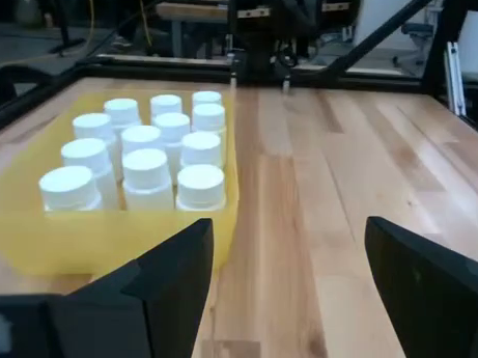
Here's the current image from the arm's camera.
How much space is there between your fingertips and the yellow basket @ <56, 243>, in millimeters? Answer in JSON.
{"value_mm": 198}
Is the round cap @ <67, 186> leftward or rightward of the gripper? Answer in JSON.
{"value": "left"}
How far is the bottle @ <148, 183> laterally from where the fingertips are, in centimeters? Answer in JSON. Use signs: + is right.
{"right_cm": -10.0}
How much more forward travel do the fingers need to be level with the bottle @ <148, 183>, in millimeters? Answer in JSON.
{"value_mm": 149}
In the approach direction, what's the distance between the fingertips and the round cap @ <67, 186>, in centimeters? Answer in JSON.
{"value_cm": 12.0}
